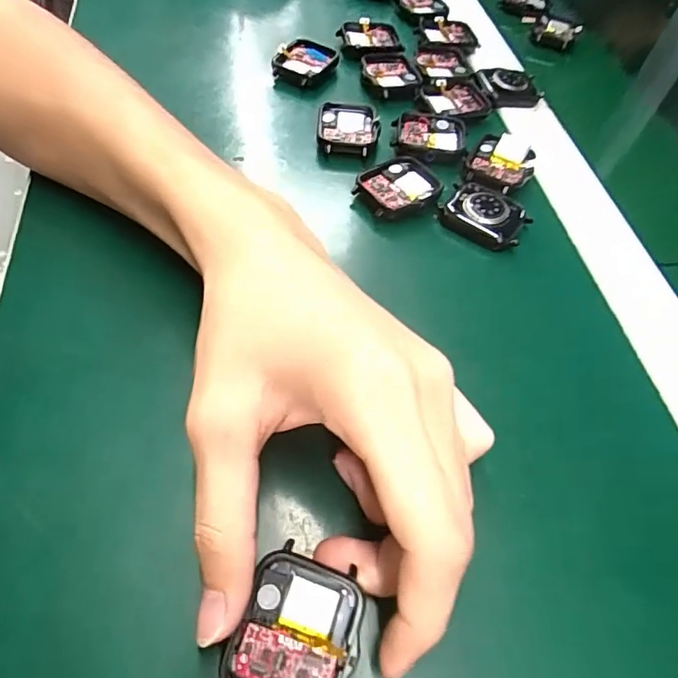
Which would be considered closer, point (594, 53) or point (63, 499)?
point (63, 499)

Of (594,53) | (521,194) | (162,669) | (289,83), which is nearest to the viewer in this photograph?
(162,669)

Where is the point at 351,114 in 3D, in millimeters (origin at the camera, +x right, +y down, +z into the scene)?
(8, -145, 322)

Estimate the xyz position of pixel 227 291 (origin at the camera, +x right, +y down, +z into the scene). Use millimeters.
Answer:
(-40, -17, 179)

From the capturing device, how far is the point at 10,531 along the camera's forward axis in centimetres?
17.4

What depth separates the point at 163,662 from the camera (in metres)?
0.166

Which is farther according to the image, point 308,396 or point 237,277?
point 237,277

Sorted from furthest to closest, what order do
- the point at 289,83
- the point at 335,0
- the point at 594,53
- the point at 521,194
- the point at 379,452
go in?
1. the point at 594,53
2. the point at 335,0
3. the point at 289,83
4. the point at 521,194
5. the point at 379,452

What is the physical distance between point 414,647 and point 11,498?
5.78 inches

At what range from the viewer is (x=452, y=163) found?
0.307 meters

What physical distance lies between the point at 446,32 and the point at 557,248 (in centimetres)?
22.6

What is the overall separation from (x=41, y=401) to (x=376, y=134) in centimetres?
23.4

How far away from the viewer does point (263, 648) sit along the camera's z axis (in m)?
0.157

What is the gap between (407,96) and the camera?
0.346 m

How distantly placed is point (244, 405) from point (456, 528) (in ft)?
0.243

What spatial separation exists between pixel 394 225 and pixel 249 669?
0.216 metres

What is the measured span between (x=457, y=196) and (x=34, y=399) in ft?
0.768

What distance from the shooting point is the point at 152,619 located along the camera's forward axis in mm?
171

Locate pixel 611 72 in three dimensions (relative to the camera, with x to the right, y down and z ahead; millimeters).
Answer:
(404, -395, 741)

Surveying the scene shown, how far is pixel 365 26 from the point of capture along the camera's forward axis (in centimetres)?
38.1

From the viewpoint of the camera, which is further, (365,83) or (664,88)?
(664,88)

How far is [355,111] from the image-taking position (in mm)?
323

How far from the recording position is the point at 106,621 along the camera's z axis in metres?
0.168
